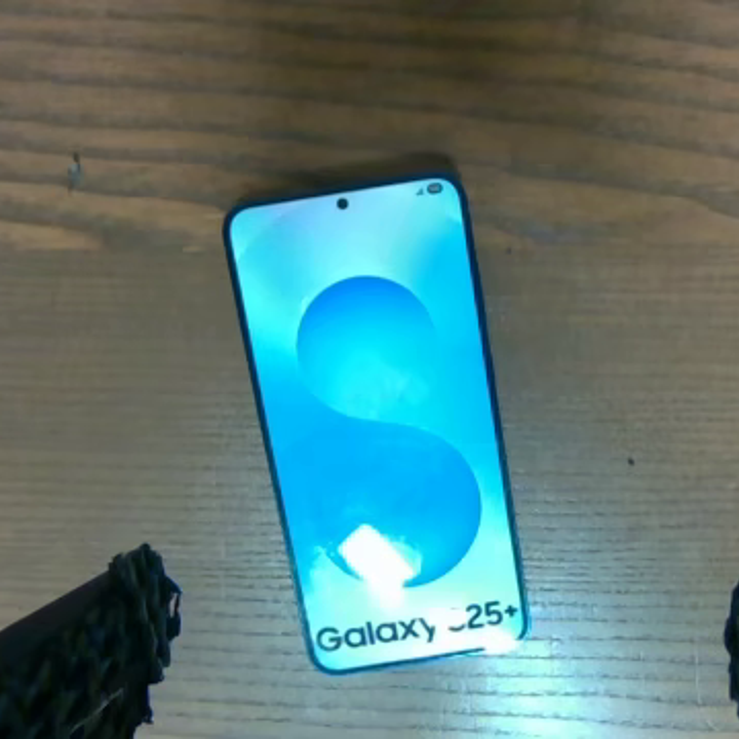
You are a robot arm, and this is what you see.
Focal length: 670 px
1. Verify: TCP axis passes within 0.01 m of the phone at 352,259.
No.
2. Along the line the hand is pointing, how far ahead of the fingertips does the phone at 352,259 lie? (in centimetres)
About 12.7 cm.
